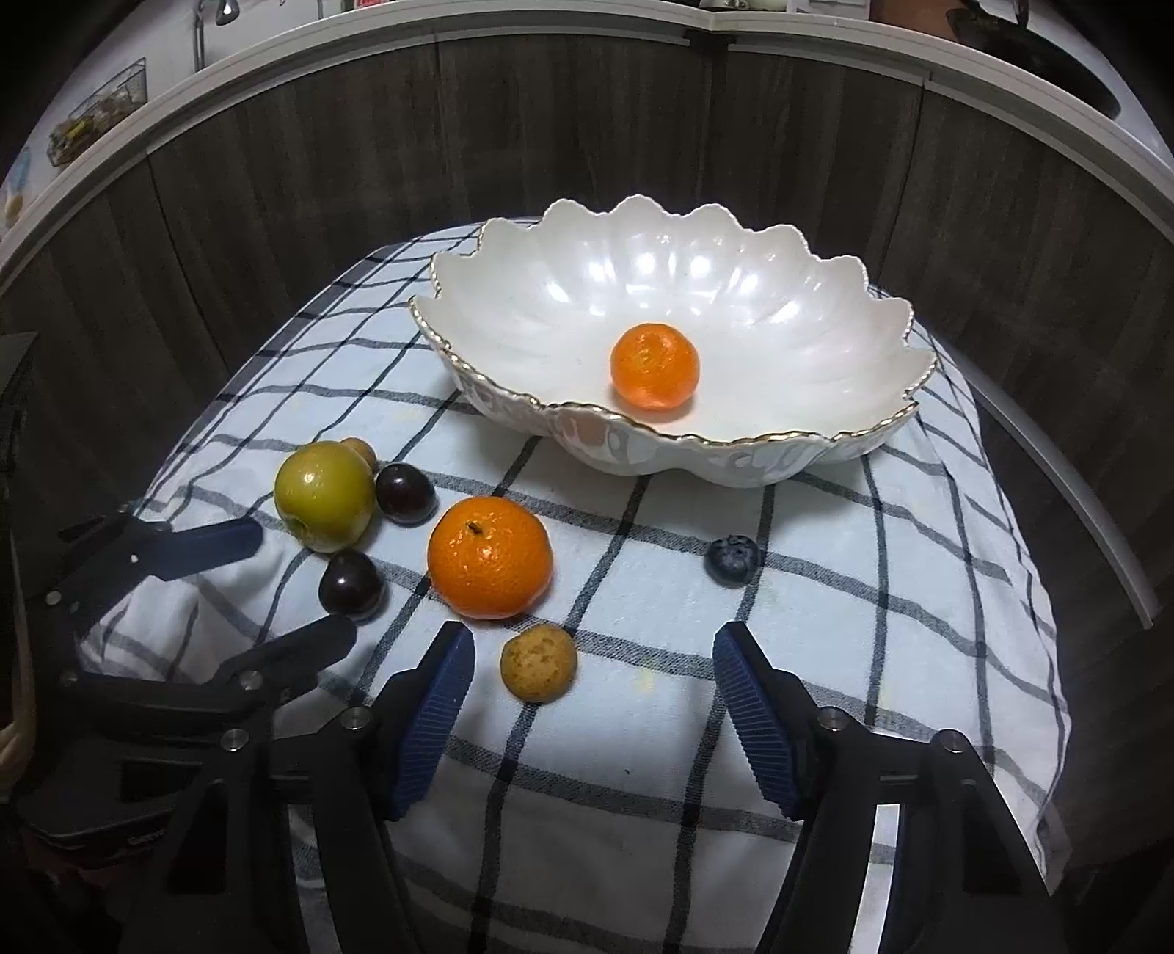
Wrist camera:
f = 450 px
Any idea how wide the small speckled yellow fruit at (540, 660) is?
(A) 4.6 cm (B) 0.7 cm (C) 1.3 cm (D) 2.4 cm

D

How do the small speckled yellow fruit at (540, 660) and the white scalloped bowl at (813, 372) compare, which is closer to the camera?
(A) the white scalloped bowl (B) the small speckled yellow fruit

B

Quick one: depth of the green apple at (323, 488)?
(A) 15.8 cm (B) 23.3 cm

A

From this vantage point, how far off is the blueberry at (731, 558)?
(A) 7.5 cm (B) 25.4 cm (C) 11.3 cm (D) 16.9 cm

D

